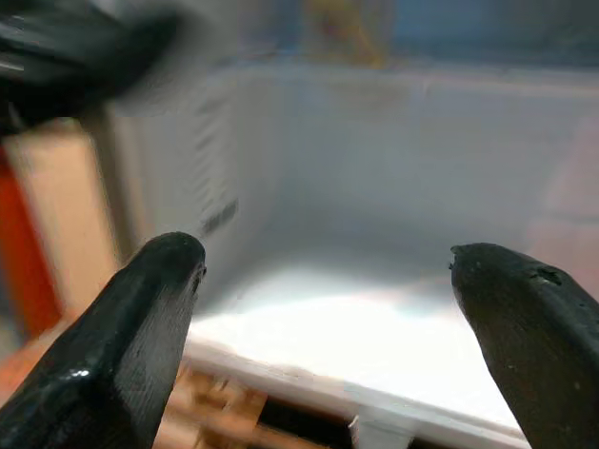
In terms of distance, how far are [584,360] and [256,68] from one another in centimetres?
33.7

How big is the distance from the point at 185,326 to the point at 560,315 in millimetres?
76

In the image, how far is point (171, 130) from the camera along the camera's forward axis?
0.266m

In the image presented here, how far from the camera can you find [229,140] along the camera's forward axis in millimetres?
340

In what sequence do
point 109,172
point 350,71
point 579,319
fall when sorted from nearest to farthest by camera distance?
1. point 579,319
2. point 109,172
3. point 350,71

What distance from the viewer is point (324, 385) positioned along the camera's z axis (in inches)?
10.76

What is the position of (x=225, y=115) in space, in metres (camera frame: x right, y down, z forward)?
(-0.063, -0.092, 0.323)

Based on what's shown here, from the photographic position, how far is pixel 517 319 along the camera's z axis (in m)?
0.075

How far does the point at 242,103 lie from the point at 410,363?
25.6cm

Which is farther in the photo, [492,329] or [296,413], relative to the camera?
[296,413]

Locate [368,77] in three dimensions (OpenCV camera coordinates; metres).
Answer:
(0.063, -0.135, 0.349)

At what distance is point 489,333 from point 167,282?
0.230 ft

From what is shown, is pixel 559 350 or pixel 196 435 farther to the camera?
pixel 196 435

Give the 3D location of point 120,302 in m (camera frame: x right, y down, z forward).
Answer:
(-0.031, 0.013, 0.066)

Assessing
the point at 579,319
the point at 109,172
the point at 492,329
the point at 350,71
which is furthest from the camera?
the point at 350,71

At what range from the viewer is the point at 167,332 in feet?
0.249

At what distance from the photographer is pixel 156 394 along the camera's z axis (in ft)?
0.241

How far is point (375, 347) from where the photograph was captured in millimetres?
297

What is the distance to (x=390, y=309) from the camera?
332 millimetres

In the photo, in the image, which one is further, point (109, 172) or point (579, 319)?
point (109, 172)

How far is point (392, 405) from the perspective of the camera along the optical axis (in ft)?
0.857

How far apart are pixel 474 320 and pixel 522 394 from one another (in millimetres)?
19

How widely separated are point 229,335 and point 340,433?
0.110m
